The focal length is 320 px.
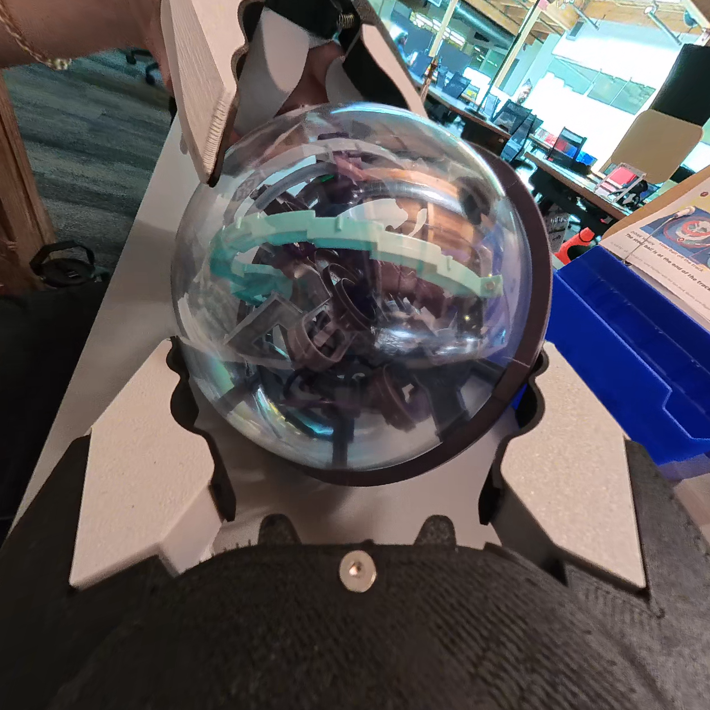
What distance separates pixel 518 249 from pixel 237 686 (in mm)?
121

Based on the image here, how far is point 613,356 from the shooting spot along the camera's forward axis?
0.204 meters

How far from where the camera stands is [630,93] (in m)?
4.306

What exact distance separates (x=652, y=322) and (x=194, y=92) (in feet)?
1.503

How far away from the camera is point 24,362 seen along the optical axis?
230 mm

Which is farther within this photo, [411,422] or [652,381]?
[652,381]

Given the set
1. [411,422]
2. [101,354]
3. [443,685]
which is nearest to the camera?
[443,685]

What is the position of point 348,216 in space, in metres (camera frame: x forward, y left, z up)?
(0.093, 0.002, 0.041)

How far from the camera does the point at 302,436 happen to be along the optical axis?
0.106 metres

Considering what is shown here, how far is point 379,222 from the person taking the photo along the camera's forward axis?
0.303ft

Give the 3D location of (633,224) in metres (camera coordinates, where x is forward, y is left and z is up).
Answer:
(0.404, -0.361, 0.170)

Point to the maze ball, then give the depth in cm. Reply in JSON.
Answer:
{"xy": [359, 292], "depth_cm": 9.5}

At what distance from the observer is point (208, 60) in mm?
92

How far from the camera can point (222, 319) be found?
0.103 metres

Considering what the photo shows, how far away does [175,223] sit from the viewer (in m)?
0.273

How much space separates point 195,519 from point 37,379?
0.254 meters

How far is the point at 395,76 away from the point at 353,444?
0.598ft

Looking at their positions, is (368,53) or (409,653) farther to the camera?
(368,53)
